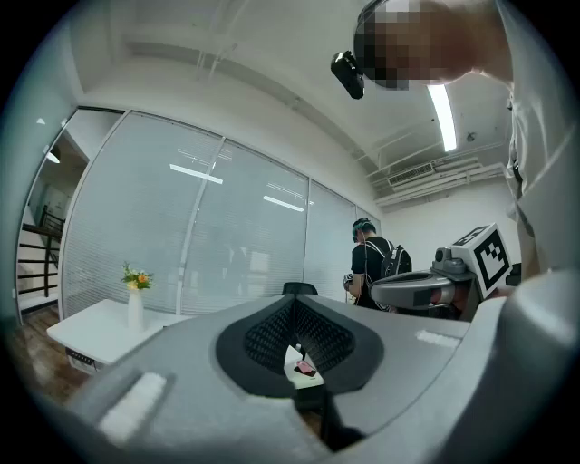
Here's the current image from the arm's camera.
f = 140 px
| pixel (207, 161) distance from viewpoint | 40.4 inches |
| range to pixel (236, 214) | 44.3 inches |
| pixel (227, 188) z-depth | 43.7 inches |
| far object pixel (246, 183) vs pixel (397, 175) | pixel (397, 175) |
